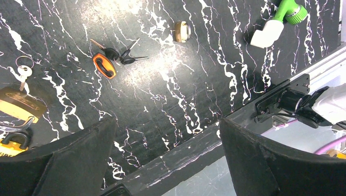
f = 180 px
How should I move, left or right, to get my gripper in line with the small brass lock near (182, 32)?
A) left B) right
B
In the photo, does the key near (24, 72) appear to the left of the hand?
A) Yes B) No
A
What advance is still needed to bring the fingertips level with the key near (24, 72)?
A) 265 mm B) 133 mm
B
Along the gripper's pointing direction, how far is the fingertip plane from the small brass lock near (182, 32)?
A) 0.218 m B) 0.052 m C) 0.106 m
A
